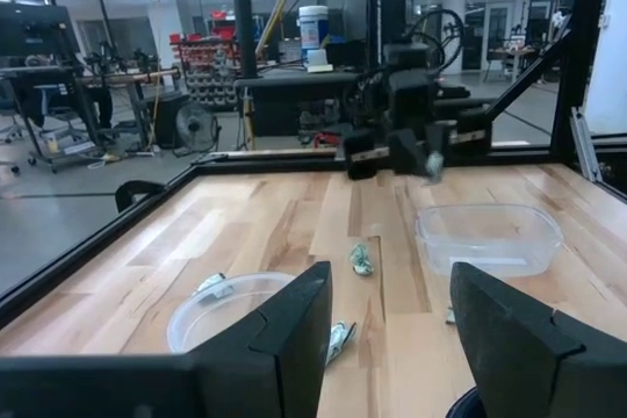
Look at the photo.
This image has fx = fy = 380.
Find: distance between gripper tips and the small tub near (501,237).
About 0.385 metres.
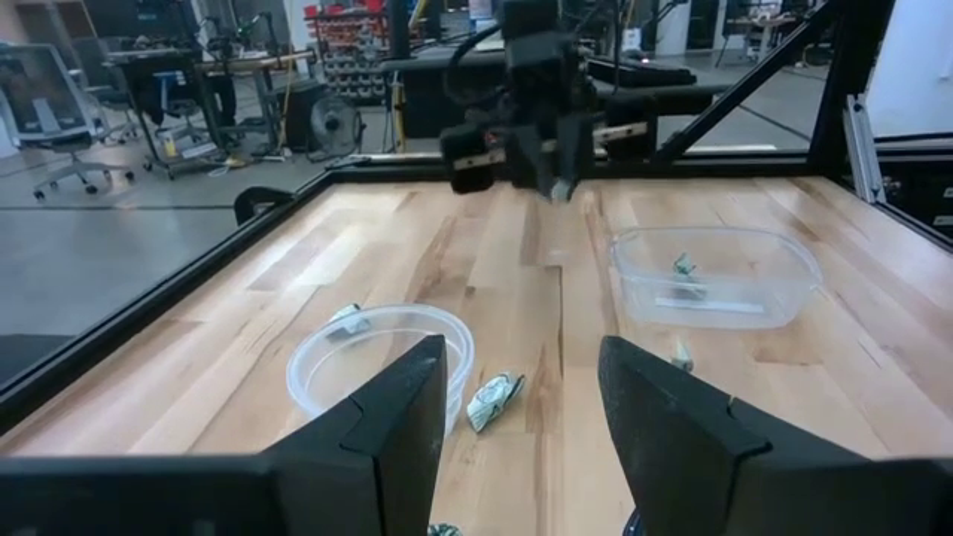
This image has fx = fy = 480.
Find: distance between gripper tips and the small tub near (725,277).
About 0.360 metres.
